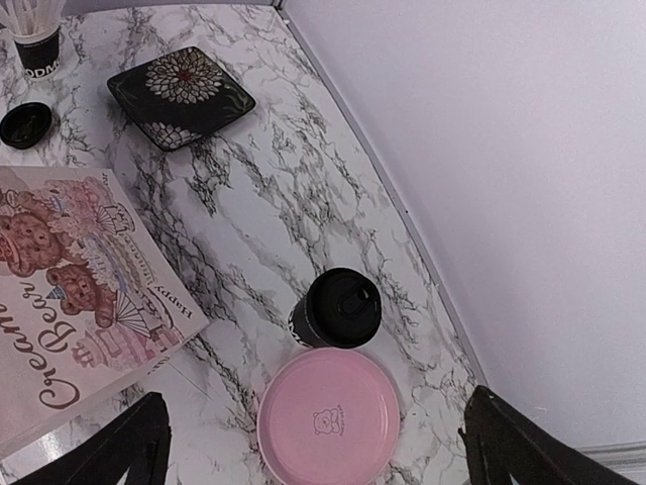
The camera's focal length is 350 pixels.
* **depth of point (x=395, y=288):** 0.55 m
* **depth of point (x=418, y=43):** 0.52 m
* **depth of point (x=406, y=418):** 0.46 m
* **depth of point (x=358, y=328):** 0.35 m
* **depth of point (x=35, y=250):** 0.21 m
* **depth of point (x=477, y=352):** 0.57 m
